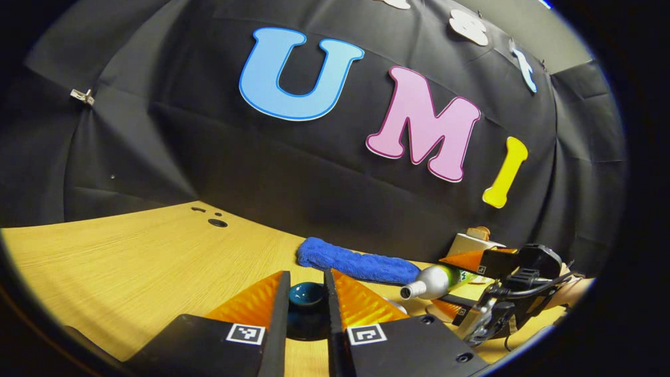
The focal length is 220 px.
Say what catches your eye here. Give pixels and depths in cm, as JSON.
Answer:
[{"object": "dark teal glazed teacup lid", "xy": [306, 296], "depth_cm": 12.0}]

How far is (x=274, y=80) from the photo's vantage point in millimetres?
495

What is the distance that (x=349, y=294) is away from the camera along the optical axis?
11.1cm

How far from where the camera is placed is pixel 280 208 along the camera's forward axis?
1.973 ft

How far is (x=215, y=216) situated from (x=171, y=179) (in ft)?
0.63

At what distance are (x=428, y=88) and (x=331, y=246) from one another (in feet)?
2.04

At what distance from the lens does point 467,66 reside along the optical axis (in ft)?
1.96

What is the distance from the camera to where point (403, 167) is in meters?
0.59

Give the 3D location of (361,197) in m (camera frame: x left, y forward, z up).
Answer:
(-0.076, 0.605, -0.028)

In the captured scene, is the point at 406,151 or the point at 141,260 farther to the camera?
the point at 406,151

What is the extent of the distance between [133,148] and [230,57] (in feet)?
1.36

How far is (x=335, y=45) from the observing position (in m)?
0.51

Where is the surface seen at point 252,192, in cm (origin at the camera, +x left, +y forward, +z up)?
(23.7, 58.2, -1.5)

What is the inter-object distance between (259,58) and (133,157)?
49.4 cm

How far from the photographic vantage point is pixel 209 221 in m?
0.48

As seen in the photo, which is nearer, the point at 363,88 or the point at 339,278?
the point at 339,278

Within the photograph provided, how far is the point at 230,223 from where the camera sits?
53.0cm

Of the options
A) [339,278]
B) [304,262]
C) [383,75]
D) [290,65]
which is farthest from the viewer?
[383,75]
